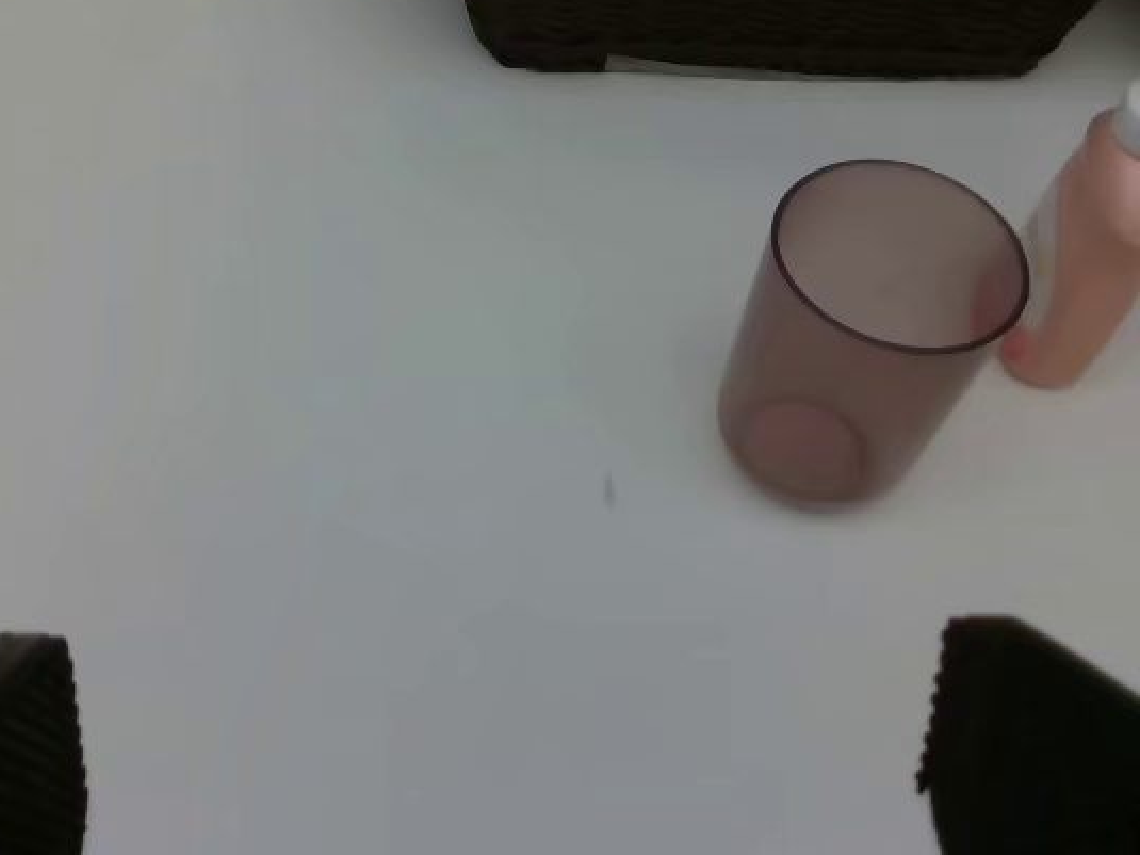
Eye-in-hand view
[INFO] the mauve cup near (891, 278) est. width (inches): 3
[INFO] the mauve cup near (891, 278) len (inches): 4
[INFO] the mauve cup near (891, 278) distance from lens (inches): 16
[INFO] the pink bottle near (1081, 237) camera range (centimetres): 43
